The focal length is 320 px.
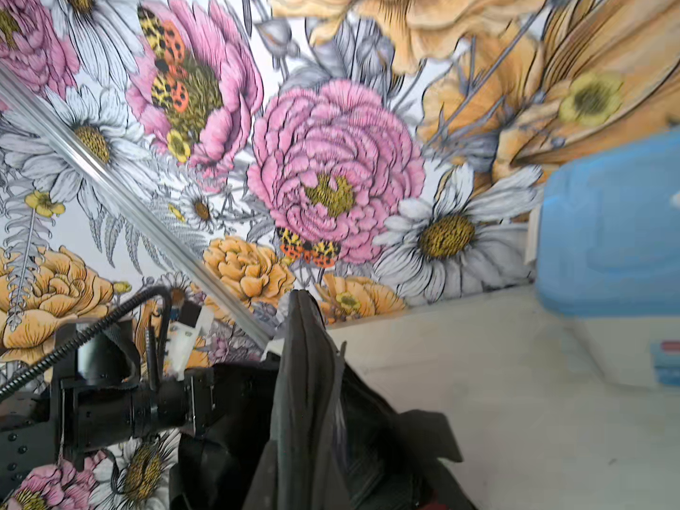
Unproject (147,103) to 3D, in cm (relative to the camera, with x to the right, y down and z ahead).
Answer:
(-38.6, -28.2, 59.7)

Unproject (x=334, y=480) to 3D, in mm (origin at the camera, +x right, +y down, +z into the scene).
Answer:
(-2, 49, 72)

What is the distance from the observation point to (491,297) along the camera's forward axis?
652mm

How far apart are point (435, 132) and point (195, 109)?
1.421ft

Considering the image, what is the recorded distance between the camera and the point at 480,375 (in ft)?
1.790

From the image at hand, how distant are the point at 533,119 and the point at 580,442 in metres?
0.389

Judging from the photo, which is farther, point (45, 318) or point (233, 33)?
point (45, 318)

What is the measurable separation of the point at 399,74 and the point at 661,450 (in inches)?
20.32

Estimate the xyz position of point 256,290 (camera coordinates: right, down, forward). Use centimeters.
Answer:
(-24.6, 9.9, 88.9)

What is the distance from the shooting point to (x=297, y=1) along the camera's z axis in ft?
1.481

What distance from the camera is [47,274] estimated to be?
1.901 ft

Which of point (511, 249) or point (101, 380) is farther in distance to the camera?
point (511, 249)

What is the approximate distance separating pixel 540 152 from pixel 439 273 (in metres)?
0.265

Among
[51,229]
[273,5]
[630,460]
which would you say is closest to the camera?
[630,460]

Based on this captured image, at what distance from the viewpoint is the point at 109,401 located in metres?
0.277

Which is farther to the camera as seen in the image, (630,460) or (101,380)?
(630,460)

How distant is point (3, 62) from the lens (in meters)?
0.597

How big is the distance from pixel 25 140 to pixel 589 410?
1.101 metres

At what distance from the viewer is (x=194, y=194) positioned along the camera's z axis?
0.722 meters

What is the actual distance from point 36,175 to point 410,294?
871 millimetres

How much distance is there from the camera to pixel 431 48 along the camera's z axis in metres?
0.458

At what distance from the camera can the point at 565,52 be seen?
0.435m

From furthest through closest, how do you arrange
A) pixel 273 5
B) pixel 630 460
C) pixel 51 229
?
pixel 51 229
pixel 273 5
pixel 630 460
